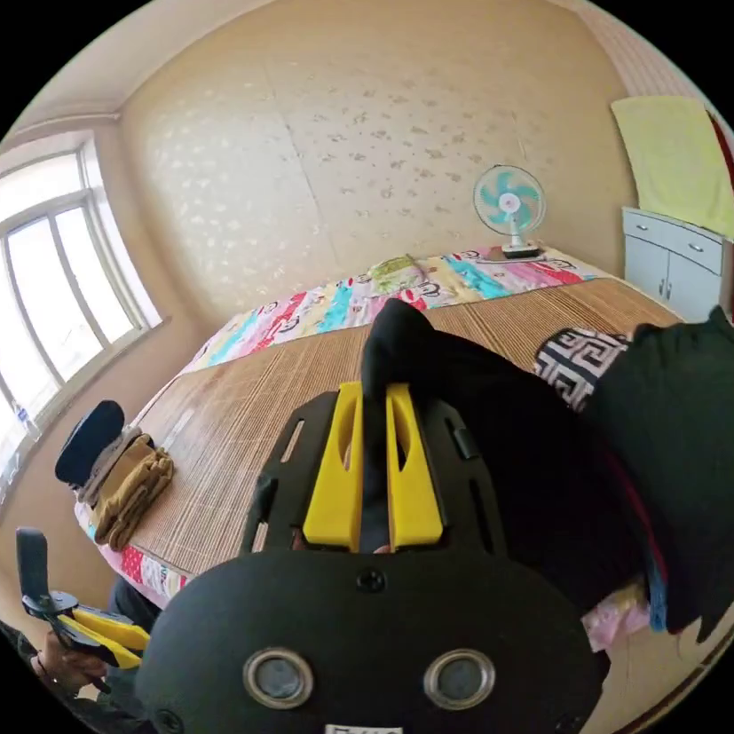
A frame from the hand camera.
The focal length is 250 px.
Query: Point (228, 540) is how far from the camera?
Result: About 344 millimeters
Query: Of the two, point (280, 334) and point (226, 477), which one is farther back?
Result: Point (280, 334)
Query: Estimate the distance that separates point (414, 198) and point (280, 334).
Result: About 1201 millimeters
Query: Let me know the depth of point (344, 202).
Result: About 1437 millimeters
Query: So how far is point (224, 357) from point (344, 202)?
Result: About 1210 millimeters
